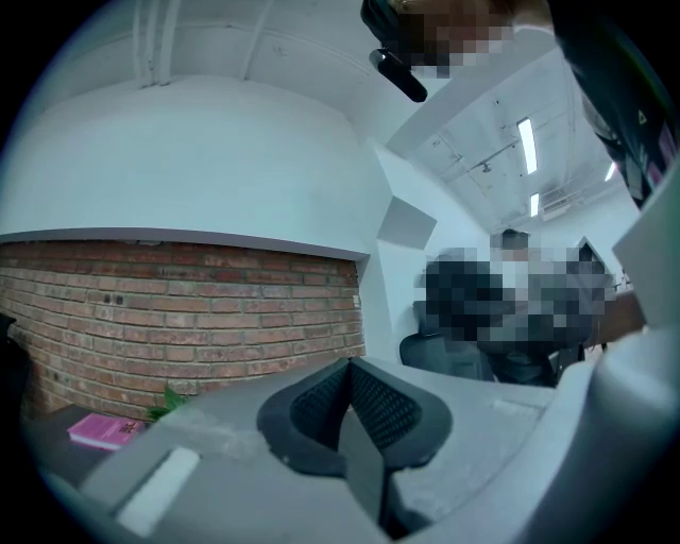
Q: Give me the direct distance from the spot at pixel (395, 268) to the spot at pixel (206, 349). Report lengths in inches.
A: 32.4 in
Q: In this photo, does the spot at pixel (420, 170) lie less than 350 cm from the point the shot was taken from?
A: yes
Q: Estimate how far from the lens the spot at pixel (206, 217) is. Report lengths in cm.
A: 40.1 cm
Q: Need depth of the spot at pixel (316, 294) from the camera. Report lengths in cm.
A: 68.5 cm
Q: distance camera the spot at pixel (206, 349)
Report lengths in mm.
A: 413 mm
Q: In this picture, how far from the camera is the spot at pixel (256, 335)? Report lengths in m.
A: 0.518 m
